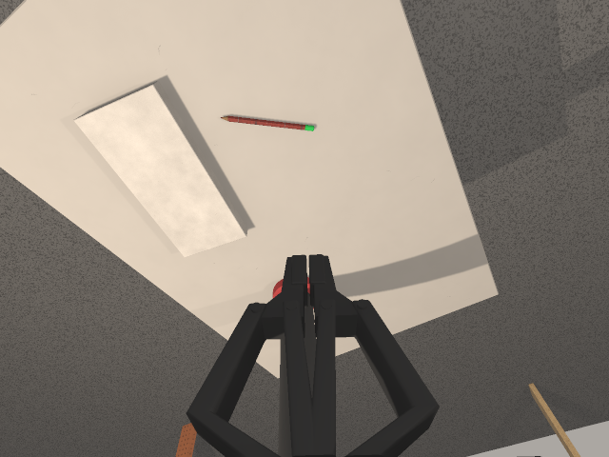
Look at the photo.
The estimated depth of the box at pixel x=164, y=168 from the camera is 0.4 m.
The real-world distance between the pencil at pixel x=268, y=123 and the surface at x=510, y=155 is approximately 1.4 m.
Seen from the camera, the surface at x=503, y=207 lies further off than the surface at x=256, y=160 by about 1.1 m.
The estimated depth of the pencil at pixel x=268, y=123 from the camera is 0.4 m.
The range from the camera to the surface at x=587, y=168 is 1.5 m.
